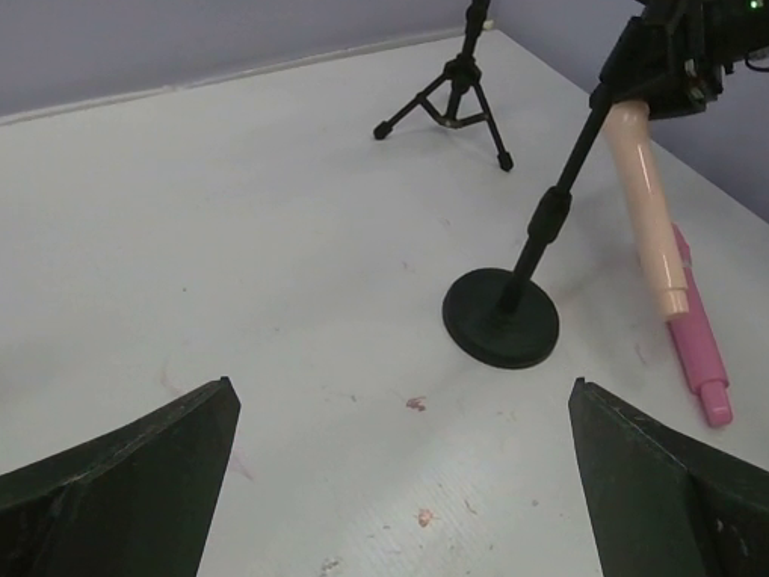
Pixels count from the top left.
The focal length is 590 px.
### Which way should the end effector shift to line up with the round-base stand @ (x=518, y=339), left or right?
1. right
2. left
1

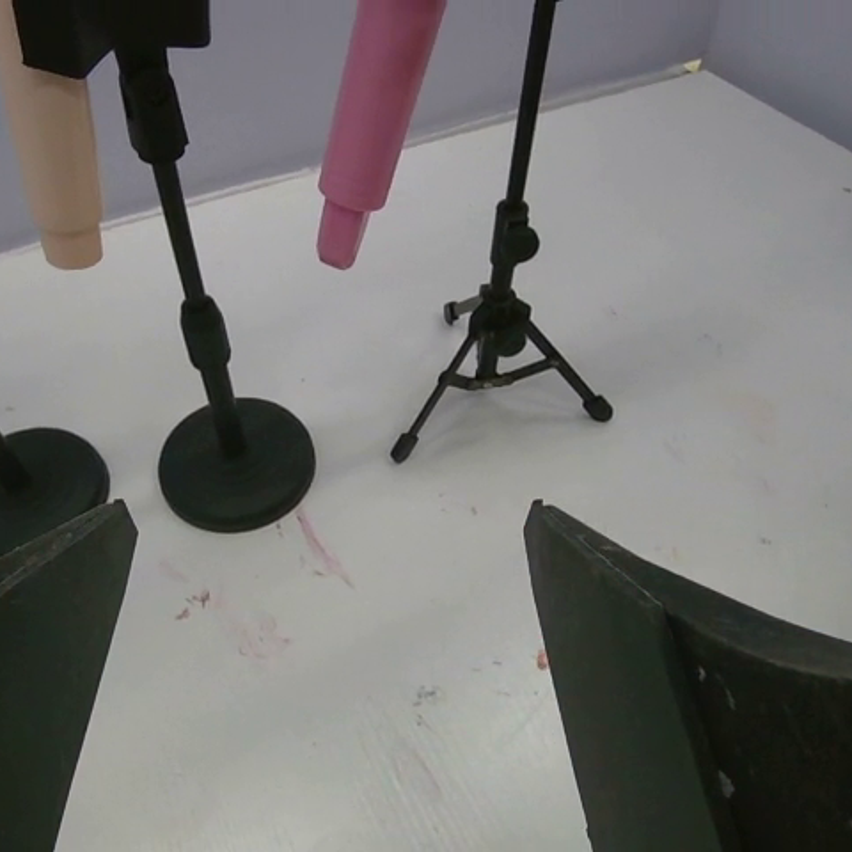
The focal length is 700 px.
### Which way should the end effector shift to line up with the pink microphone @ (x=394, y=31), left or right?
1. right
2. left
1

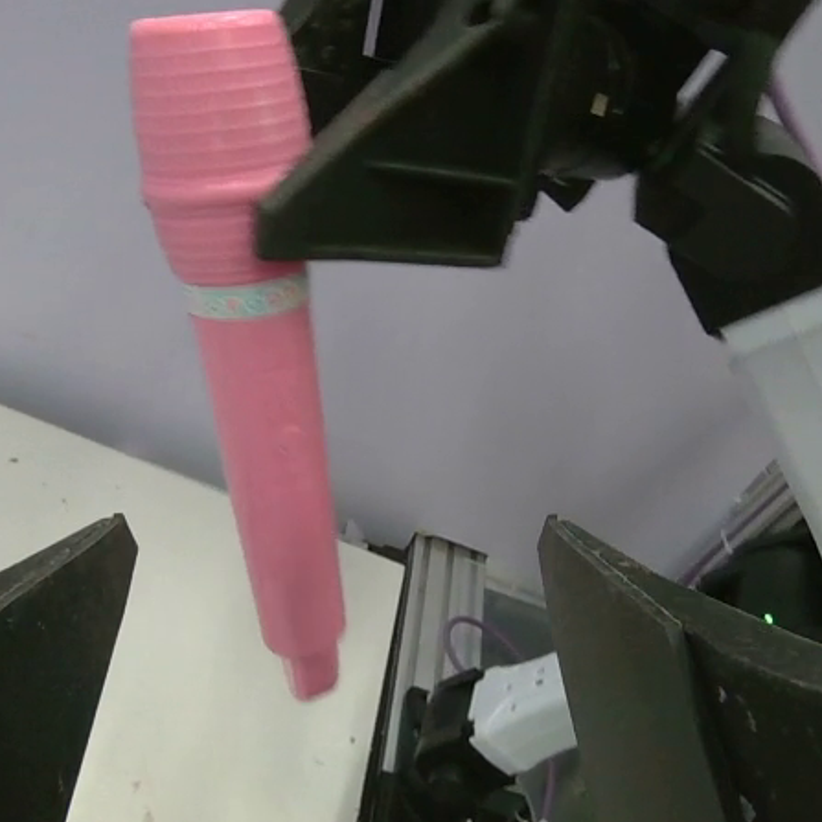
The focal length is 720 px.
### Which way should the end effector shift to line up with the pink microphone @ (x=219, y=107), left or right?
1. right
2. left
2

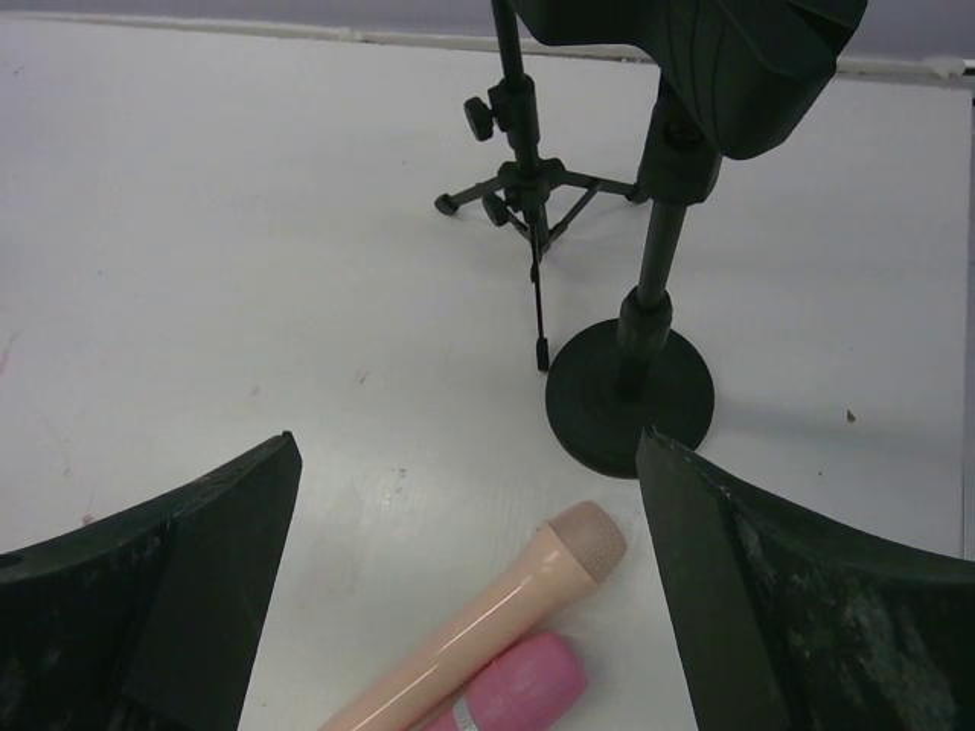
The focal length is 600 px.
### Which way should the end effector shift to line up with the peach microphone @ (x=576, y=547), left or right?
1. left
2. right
2

